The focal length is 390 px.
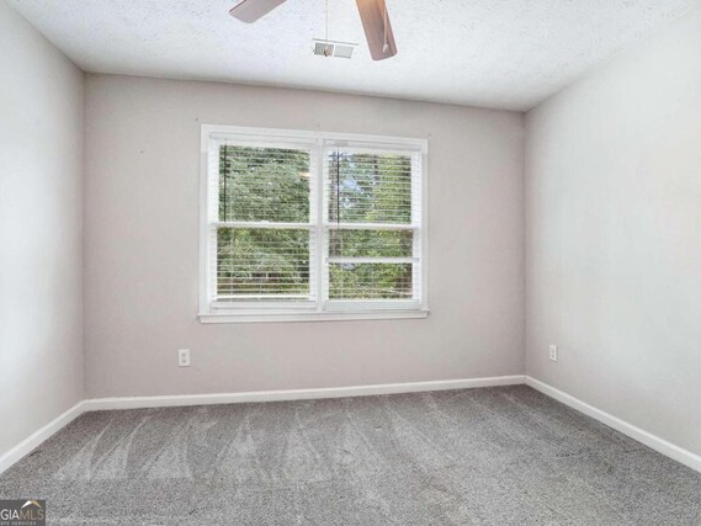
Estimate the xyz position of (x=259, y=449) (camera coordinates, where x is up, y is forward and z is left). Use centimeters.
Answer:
(-111, 237, 54)

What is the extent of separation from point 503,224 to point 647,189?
125 cm

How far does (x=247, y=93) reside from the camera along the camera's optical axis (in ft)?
10.4

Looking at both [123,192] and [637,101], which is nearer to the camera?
[637,101]

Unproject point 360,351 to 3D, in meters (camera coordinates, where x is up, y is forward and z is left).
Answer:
(-0.75, 3.32, -0.09)

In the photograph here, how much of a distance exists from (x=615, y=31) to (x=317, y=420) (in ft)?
10.3

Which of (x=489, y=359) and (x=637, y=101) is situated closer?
(x=637, y=101)

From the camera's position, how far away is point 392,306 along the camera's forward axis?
339cm

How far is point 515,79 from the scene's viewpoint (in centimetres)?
297

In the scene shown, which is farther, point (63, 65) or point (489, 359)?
point (489, 359)

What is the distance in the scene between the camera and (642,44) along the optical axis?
7.91 ft

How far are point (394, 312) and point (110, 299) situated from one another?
7.25ft

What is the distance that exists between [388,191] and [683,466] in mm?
2620

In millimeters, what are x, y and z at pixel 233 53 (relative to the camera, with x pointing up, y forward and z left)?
(1408, 2677, 785)

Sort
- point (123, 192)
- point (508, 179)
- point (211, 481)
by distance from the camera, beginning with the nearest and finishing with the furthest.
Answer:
point (211, 481) < point (123, 192) < point (508, 179)

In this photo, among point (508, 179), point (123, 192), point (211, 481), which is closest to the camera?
point (211, 481)

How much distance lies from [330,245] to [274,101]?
4.08 ft

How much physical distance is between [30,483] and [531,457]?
104 inches

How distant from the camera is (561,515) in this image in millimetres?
1720

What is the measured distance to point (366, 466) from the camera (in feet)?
7.10

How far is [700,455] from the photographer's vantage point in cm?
206

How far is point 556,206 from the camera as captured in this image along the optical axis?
10.4 ft

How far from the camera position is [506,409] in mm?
2957
